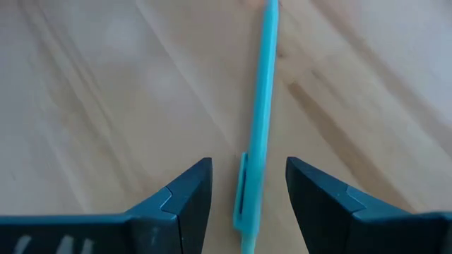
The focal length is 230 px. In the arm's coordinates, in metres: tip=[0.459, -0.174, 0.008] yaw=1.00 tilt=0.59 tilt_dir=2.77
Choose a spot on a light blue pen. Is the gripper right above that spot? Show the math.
Light blue pen: pixel (260, 121)
Going straight down, the gripper lands at: (252, 166)
Offset right in the image ≈ 0.004 m
Offset up in the image ≈ 0.023 m
Image right, in the arm's axes = (cos(yaw), sin(yaw)) = (cos(1.00), sin(1.00)) = (0.540, 0.841)
Image up, in the arm's axes = (-sin(yaw), cos(yaw)) = (-0.841, 0.540)
Move = offset right · image right + offset up · image up = 0.004 · (0.540, 0.841) + 0.023 · (-0.841, 0.540) = (-0.017, 0.016) m
Target = tip + move = (0.459, -0.174) + (-0.017, 0.016) = (0.442, -0.158) m
Length of the move = √((-0.017)² + 0.016²) = 0.023 m
Lined up (within 0.02 m)? 0.023 ≥ 0.02, so no
